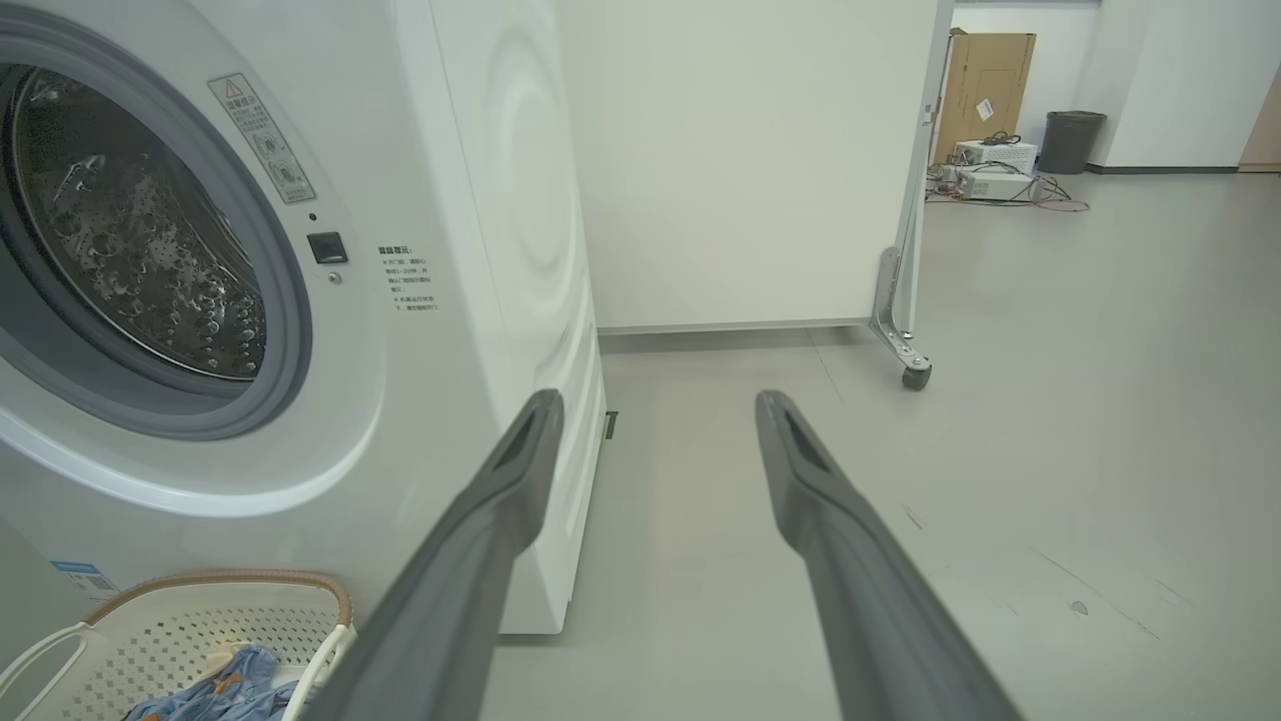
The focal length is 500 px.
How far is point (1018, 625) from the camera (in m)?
0.561
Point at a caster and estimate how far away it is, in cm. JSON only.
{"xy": [914, 377], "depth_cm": 96.0}
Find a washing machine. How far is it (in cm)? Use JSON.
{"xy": [295, 286], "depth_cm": 36.1}
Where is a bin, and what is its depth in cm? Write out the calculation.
Position in the image: (1074, 126)
Edge pixels: (1045, 138), (1092, 146)
Span in the image = √((1092 − 1045)² + (146 − 138)²) = 48 px
Actual span ≈ 21.9 cm
Depth = focal length × actual span ÷ span in the image = 500 × 21.9 ÷ 48 = 228.1 cm
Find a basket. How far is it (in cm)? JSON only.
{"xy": [171, 622], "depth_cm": 51.9}
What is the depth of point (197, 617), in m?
0.526
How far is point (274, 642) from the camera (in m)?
0.549
